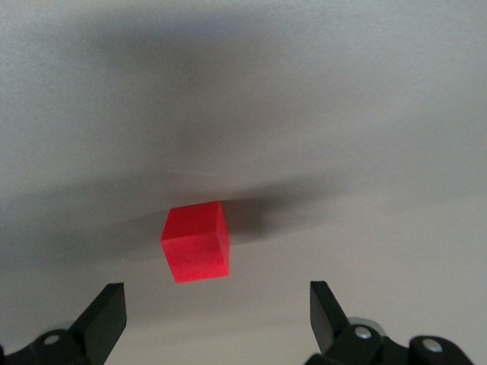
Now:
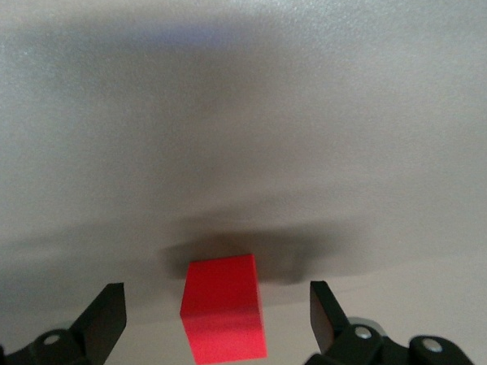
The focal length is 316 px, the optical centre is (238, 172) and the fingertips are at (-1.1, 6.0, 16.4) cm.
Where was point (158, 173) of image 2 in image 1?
[148, 136]
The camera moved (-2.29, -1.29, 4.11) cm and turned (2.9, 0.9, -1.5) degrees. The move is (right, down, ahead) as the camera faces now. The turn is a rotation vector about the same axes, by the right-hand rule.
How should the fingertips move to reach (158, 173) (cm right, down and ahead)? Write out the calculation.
In image 1: (148, 136)
Lens distortion: small
Without the rotation = (148, 136) rotated by (-2.9, -0.9, 1.5) degrees = (144, 150)
Shift in y = 150 - 173 = -23 px
Pixels from centre = 150 - 172 = -22 px
Depth = (focal length * move down - pixels from centre * move ahead) / shift = (316 * (-1.29) - (-22) * 4.11) / (-23) = (-407.64 - (-90.42)) / (-23) = -317.22 / (-23) = 13.8 cm
Right of the camera = (x - centre x) * depth / focal length = (158 - 238) * 13.8 / 316 = -3.5 cm
Down from the camera = (y - centre y) * depth / focal length = (173 - 172) * 13.8 / 316 = 0.0 cm
Offset = (right, down, depth) - fingertips = (-3.5, 0.0, 13.8) - (-1.1, 6.0, 16.4) = (-2.4, -6.0, -2.6) cm
Would closing now pinch that exact spot? no
